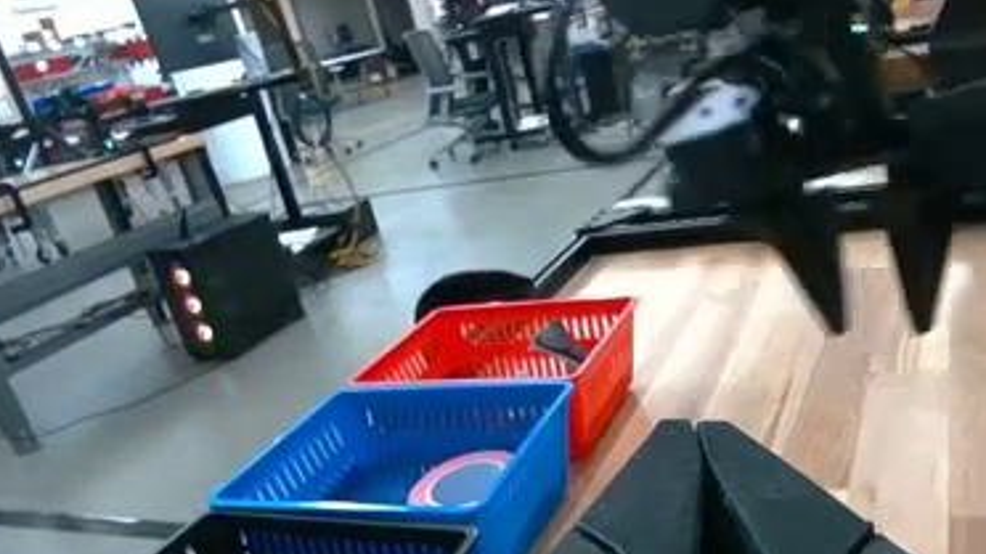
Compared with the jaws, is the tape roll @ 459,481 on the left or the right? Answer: left
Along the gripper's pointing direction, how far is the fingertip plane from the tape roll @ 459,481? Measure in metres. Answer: approx. 0.292 meters
